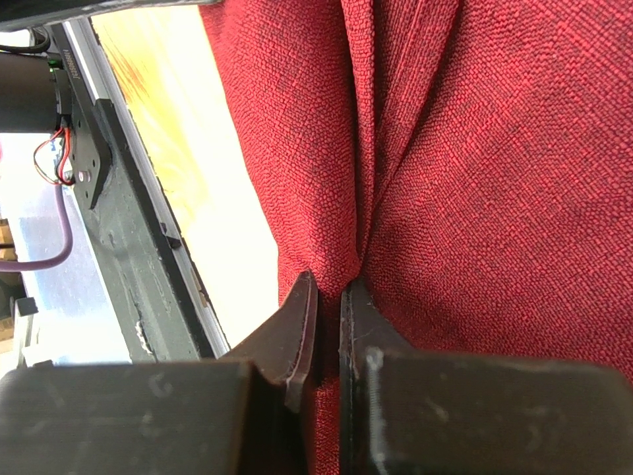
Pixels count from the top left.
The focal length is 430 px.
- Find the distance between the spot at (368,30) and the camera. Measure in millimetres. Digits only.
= 112
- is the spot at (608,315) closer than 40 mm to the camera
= No
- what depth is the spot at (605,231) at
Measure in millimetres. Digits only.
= 89
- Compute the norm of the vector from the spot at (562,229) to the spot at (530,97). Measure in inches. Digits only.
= 1.2
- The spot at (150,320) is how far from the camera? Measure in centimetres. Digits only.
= 31.3
